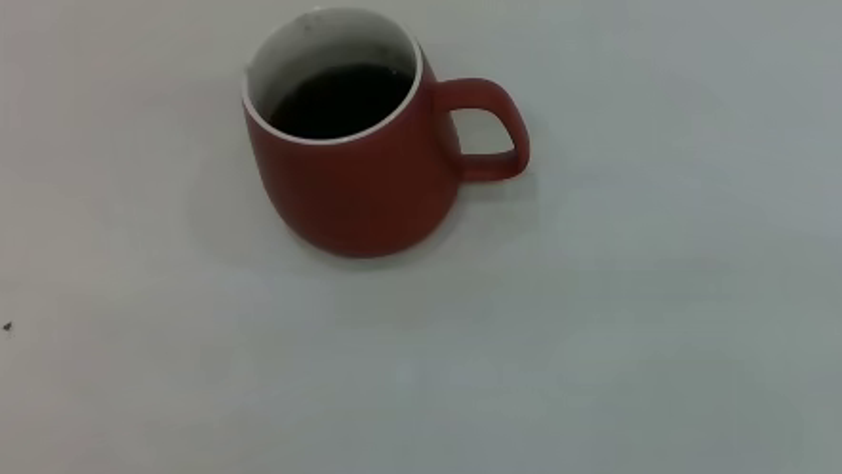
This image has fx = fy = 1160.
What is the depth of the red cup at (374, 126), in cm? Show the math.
Physical size ≈ 10.9 cm
Opposite edges: (301, 18), (439, 221)
Size in the image = √((439 − 301)² + (221 − 18)²) = 245 px
Depth = focal length × physical size / size in the image = 1160 × 10.9 / 245 = 51.6 cm
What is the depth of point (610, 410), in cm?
51.5
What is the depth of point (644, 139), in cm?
58.6
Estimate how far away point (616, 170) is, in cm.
57.8
